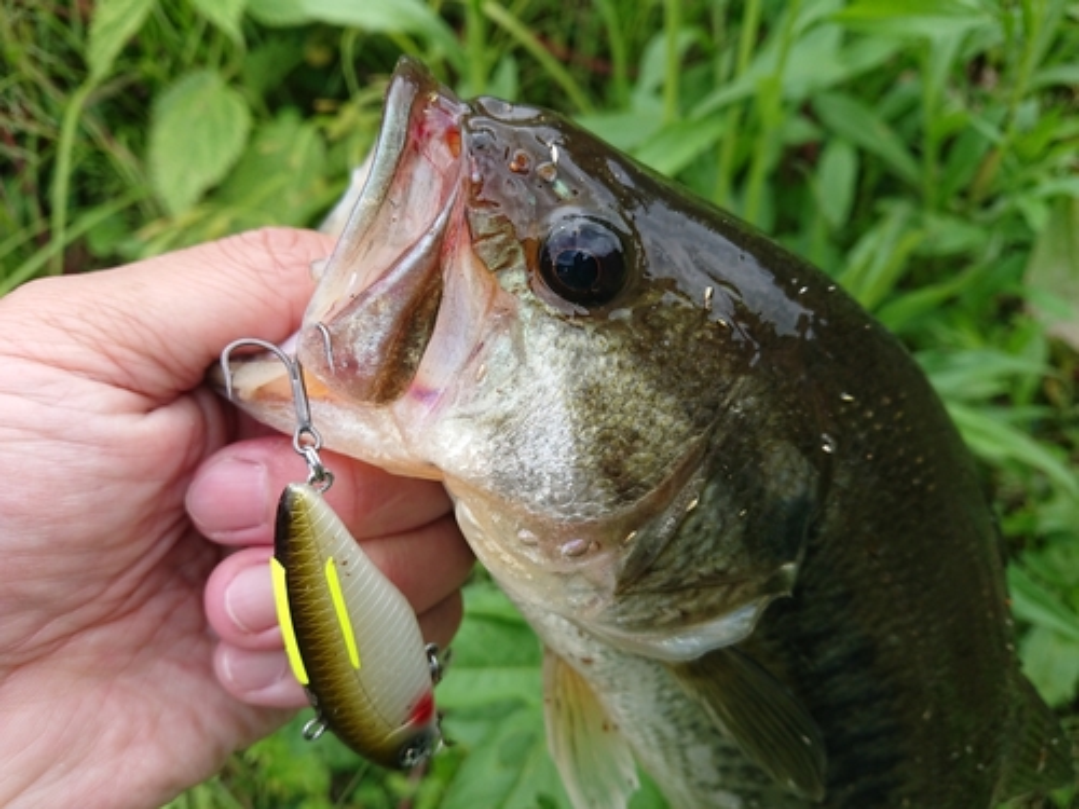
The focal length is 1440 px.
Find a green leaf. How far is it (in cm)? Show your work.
Position in the image: (195, 139)
Edges: (169, 212), (219, 74)
Size in the image = √((219 − 169)² + (212 − 74)²) = 147 px
Real size ≈ 5.0 cm
Depth = focal length × real size ÷ size in the image = 1440 × 5.0 ÷ 147 = 49.0 cm
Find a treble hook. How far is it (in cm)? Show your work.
Position in the image: (301, 404)
Edges: (244, 337), (331, 484)
Size in the image = √((331 − 244)² + (484 − 337)²) = 171 px
Real size ≈ 3.1 cm
Depth = focal length × real size ÷ size in the image = 1440 × 3.1 ÷ 171 = 26.1 cm
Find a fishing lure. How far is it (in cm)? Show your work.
Position in the image: (346, 615)
Edges: (247, 339), (402, 766)
Size in the image = √((402 − 247)² + (766 − 339)²) = 454 px
Real size ≈ 8.3 cm
Depth = focal length × real size ÷ size in the image = 1440 × 8.3 ÷ 454 = 26.3 cm
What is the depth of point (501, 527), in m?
0.270
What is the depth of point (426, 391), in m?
0.258
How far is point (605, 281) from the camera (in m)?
0.262
